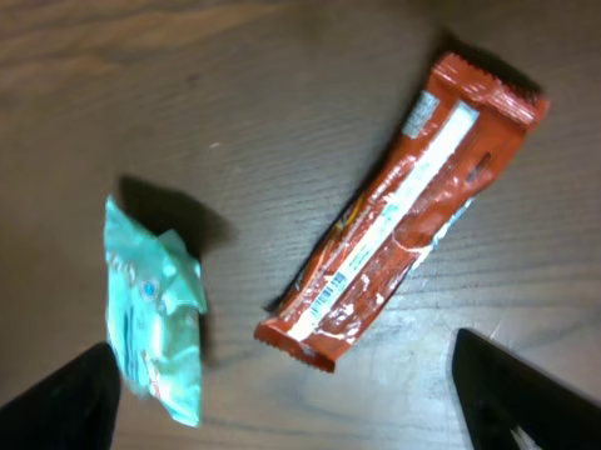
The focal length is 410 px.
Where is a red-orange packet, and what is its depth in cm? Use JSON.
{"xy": [475, 116], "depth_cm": 17.2}
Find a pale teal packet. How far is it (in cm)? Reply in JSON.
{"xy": [155, 298], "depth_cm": 20.7}
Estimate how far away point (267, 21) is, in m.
0.19
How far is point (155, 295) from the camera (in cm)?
20.7
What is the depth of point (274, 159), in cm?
21.3
